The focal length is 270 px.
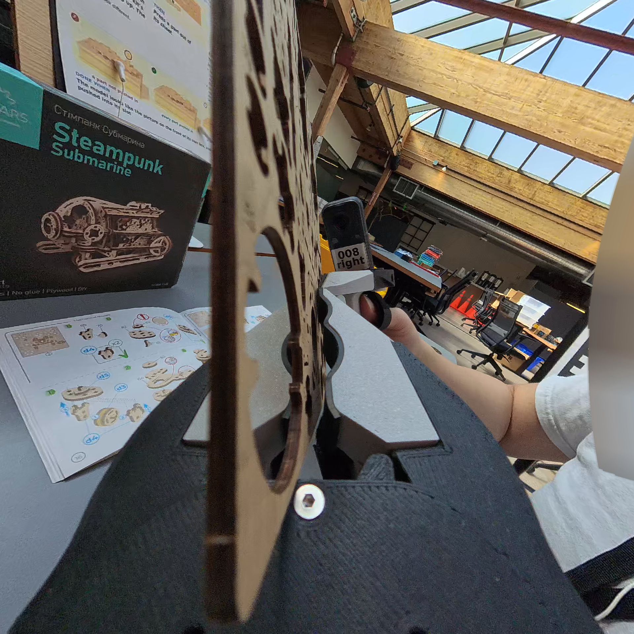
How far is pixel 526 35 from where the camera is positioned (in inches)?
155.92

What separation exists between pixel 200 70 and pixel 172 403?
21.82 inches

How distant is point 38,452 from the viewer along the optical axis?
0.154 metres

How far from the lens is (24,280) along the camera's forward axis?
0.761 feet

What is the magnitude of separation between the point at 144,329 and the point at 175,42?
41.9cm

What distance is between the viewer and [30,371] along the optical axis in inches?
7.39

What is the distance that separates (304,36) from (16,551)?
6.184 meters

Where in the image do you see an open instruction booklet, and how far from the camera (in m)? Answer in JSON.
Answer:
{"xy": [103, 377], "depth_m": 0.206}

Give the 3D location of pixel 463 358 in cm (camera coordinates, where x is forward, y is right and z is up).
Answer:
(390.0, 215.2, -61.2)

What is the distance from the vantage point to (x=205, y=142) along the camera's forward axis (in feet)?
1.493

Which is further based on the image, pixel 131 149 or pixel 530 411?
pixel 530 411

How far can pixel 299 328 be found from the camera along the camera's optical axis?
7.6cm

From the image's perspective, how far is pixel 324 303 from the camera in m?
0.121

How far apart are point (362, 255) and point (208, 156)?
1.180 ft

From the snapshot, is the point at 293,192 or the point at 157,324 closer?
the point at 293,192

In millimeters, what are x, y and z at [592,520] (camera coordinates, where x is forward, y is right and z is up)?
(218, 226, -167)

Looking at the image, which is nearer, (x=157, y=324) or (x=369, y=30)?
(x=157, y=324)

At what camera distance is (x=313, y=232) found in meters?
0.125

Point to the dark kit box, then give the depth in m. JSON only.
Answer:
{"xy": [89, 212], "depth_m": 0.239}

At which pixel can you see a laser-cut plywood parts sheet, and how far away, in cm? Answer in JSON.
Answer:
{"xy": [240, 240], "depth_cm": 3.8}
